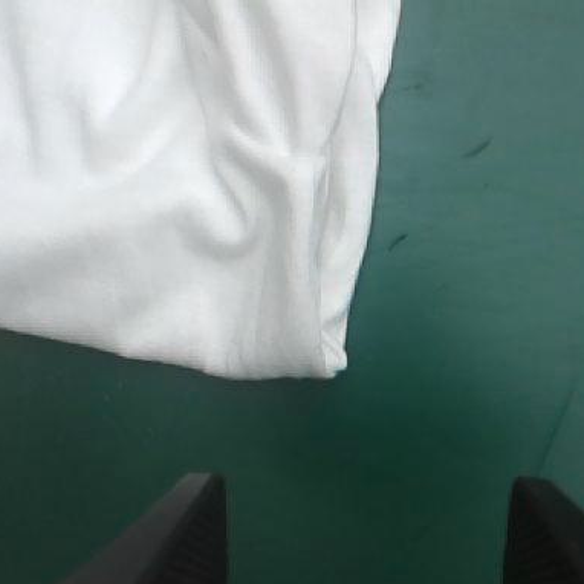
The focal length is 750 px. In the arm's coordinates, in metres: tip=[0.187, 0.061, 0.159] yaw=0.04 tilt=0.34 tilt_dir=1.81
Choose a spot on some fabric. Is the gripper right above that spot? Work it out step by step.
Fabric: pixel (136, 179)
Spot straight below the gripper: (381, 443)
Error right in the picture ~ -0.063 m
Error up in the picture ~ 0.068 m
Picture right, in the arm's axes = (cos(yaw), sin(yaw)) = (cos(0.04), sin(0.04)) = (0.999, 0.040)
Picture up, in the arm's axes = (-sin(yaw), cos(yaw)) = (-0.040, 0.999)
Move = error right * picture right + error up * picture up = -0.063 * (0.999, 0.040) + 0.068 * (-0.040, 0.999) = (-0.066, 0.065) m
Target = tip + move = (0.187, 0.061) + (-0.066, 0.065) = (0.121, 0.126) m
Length of the move = sqrt((-0.066)**2 + 0.065**2) = 0.093 m
Lined up (within 0.02 m)? 0.093 >= 0.02, so no
